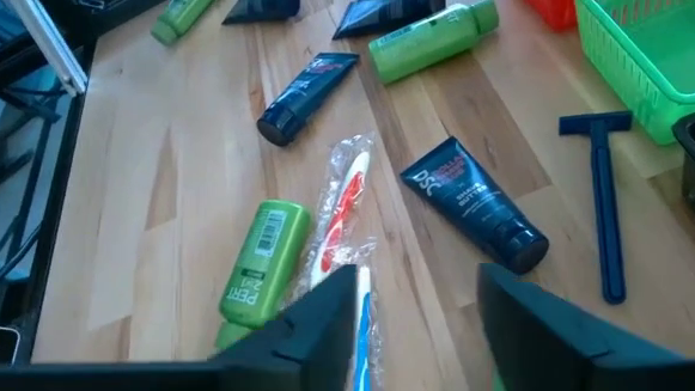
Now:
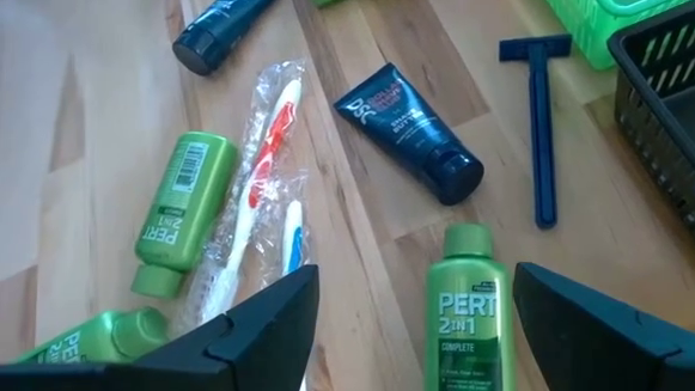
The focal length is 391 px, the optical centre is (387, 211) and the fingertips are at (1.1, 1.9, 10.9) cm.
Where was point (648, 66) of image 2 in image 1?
out of view
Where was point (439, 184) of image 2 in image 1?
[504, 258]
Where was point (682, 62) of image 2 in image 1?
out of view
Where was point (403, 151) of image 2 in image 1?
[469, 224]
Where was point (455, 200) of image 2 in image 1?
[519, 272]
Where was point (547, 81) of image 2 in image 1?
[609, 157]
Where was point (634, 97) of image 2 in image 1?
out of view
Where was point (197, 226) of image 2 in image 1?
[275, 288]
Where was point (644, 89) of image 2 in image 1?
out of view
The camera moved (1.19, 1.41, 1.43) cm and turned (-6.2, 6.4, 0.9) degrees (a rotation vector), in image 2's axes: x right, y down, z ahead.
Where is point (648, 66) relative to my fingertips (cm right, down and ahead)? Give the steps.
Match in image 1: out of view, so can't triangulate
Estimated depth: about 17.5 cm
Right of the camera: about 11.9 cm
Down from the camera: about -6.6 cm
Offset = (right, down, depth) - fingertips = (11.9, -6.6, 17.5) - (1.1, 1.9, 10.9) = (10.8, -8.5, 6.6) cm
Is that point where the fingertips would close? no
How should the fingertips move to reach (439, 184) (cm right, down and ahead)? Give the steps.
Match in image 1: (504, 258)
Lens distortion: small
Without the rotation = (504, 258) rotated by (6.2, -6.4, -0.9) degrees = (457, 213)
Shift in y = 213 - 184 = 29 px
Pixels from centre = 213 - 211 = 2 px
Depth = (focal length * move down - pixels from centre * move ahead) / shift = (391 * 1.41 - 2 * 1.43) / 29 = (551.31 - 2.86) / 29 = 548.45 / 29 = 18.9 cm
Right of the camera = (x - centre x) * depth / focal length = (439 - 387) * 18.9 / 391 = 2.5 cm
Down from the camera = (y - centre y) * depth / focal length = (184 - 211) * 18.9 / 391 = -1.3 cm
Offset = (right, down, depth) - fingertips = (2.5, -1.3, 18.9) - (1.1, 1.9, 10.9) = (1.4, -3.2, 8.0) cm
Is that point where the fingertips would close? no
